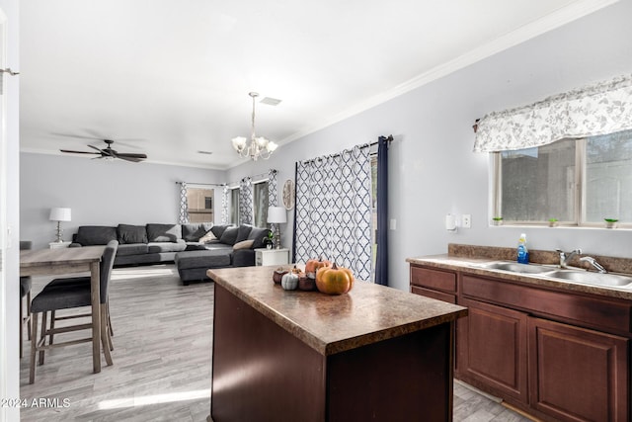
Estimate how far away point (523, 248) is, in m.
2.31
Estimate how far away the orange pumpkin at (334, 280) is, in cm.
137.2
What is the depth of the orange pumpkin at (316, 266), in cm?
154.4
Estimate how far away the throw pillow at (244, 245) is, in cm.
587.9
